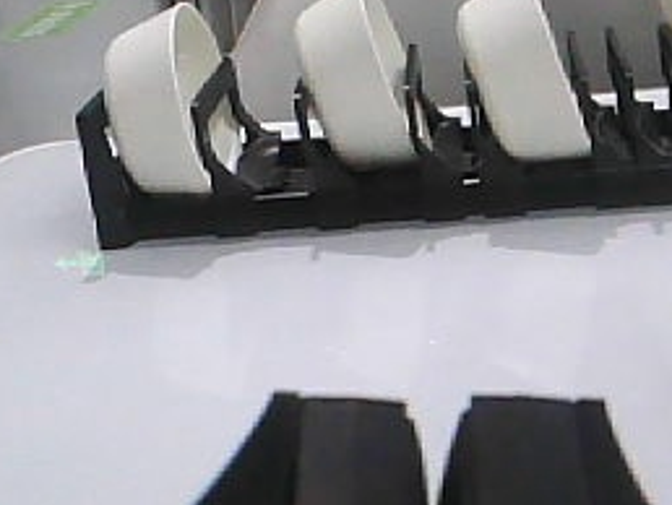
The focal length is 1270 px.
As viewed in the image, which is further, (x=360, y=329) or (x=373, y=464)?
(x=360, y=329)

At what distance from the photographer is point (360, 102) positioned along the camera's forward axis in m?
0.693

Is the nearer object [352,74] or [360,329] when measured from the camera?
[360,329]

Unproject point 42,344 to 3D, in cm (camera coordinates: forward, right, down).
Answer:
(62.4, -13.9, 4.4)

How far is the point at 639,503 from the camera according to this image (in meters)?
0.101

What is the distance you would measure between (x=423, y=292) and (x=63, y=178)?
1.073 ft

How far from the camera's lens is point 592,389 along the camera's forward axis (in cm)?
52.0

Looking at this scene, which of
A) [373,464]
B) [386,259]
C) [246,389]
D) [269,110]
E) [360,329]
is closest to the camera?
[373,464]

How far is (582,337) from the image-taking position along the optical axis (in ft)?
1.852

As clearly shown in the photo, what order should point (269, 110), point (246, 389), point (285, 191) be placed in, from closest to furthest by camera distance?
1. point (246, 389)
2. point (285, 191)
3. point (269, 110)

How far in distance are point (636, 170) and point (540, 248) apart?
0.074 m

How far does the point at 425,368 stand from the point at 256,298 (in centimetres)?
12.2

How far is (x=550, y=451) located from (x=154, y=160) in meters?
0.618

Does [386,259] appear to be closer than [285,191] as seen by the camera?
Yes

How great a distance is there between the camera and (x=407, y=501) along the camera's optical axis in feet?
0.335

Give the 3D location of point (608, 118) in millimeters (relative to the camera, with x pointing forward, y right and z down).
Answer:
(766, 166, -82)

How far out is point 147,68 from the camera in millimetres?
703

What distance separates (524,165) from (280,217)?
0.457 ft

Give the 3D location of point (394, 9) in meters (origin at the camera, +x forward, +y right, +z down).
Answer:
(1.030, 0.048, -0.198)

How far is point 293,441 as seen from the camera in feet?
0.355

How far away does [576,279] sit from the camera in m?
0.618

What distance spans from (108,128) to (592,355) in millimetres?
312

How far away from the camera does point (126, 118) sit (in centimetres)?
70.6
